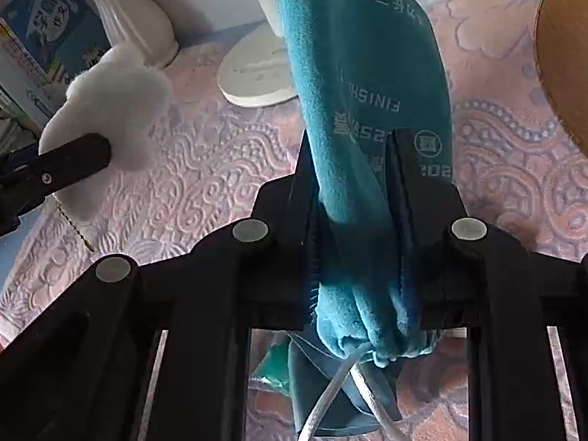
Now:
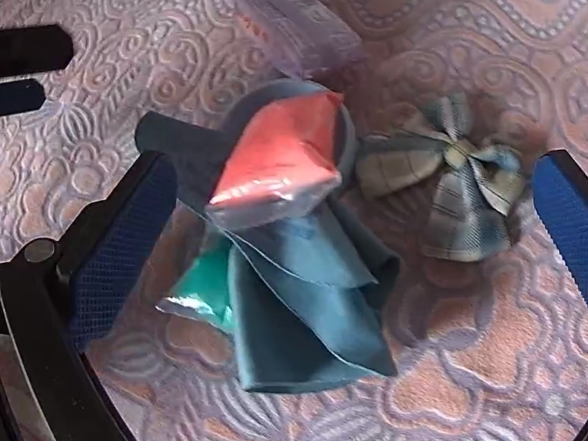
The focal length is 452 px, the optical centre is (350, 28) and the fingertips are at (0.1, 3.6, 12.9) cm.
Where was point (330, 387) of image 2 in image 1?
[364, 431]
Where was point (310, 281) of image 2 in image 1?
[342, 360]
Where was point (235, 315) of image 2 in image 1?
[292, 387]
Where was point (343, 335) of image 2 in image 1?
[364, 395]
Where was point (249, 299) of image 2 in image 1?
[301, 376]
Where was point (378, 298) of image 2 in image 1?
[394, 368]
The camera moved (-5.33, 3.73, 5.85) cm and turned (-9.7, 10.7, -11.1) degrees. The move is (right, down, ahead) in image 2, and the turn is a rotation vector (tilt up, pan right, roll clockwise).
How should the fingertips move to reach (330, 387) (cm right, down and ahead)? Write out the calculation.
Same point in image 1: (364, 431)
Lens distortion: too large to triangulate
Depth ≈ 12.2 cm
Right of the camera ≈ -0.7 cm
Down from the camera ≈ 12.7 cm
Offset = (right, down, depth) - fingertips = (-0.7, 12.7, 12.2) - (0.1, 3.6, 12.9) = (-0.8, 9.1, -0.7) cm
Would closing now pinch that exact spot? no
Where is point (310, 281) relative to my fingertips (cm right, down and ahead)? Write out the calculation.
Same point in image 1: (342, 360)
Lens distortion: too large to triangulate
Depth ≈ 13.4 cm
Right of the camera ≈ -1.4 cm
Down from the camera ≈ 8.5 cm
Offset = (right, down, depth) - fingertips = (-1.4, 8.5, 13.4) - (0.1, 3.6, 12.9) = (-1.5, 4.9, 0.5) cm
Would closing now pinch that exact spot? no
